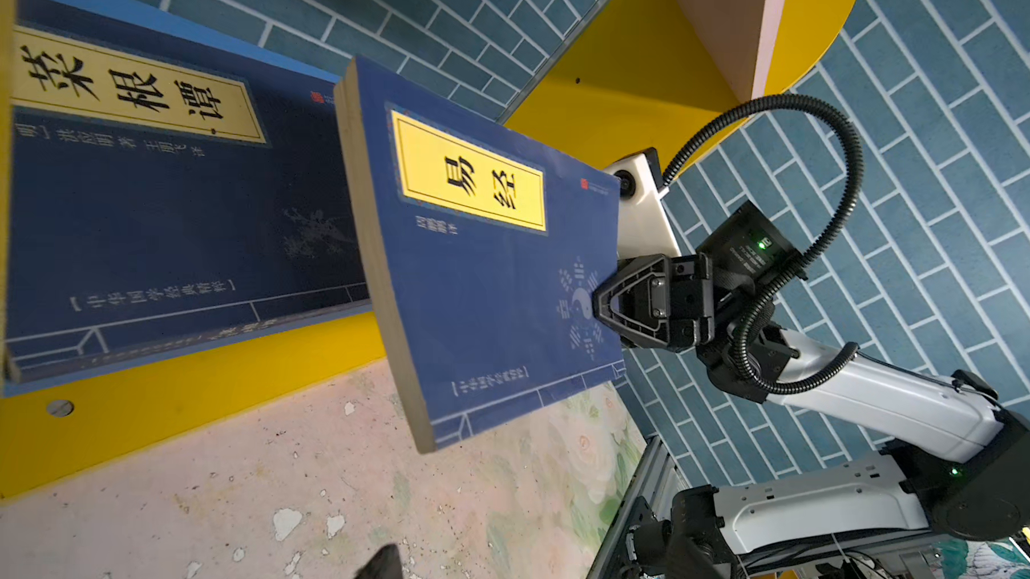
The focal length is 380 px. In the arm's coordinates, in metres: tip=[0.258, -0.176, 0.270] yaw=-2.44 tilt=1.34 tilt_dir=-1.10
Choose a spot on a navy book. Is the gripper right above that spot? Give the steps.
Navy book: at (184, 241)
Spot straight below the gripper: below the image
Offset right in the image ≈ -0.112 m
Offset up in the image ≈ 0.111 m
Image right, in the arm's axes = (cos(yaw), sin(yaw)) = (cos(-2.44), sin(-2.44)) = (-0.764, -0.645)
Image up, in the arm's axes = (-sin(yaw), cos(yaw)) = (0.645, -0.764)
Move = offset right · image right + offset up · image up = -0.112 · (-0.764, -0.645) + 0.111 · (0.645, -0.764) = (0.157, -0.013) m
New position = tip + move = (0.258, -0.176) + (0.157, -0.013) = (0.415, -0.189) m
Length of the move = √(0.157² + (-0.013)²) = 0.158 m
Lined up (within 0.02 m)? 0.158 ≥ 0.02, so no
